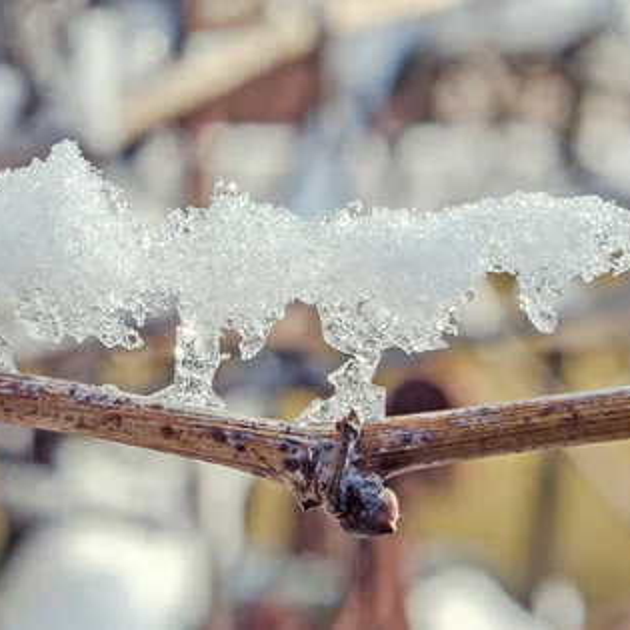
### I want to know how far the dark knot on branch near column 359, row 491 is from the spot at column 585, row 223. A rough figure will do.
roughly 5 centimeters

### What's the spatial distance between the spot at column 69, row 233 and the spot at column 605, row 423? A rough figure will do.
roughly 8 centimeters

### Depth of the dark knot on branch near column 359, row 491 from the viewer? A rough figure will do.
roughly 27 centimeters

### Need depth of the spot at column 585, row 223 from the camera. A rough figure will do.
roughly 27 centimeters

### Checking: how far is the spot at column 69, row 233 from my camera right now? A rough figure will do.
roughly 28 centimeters

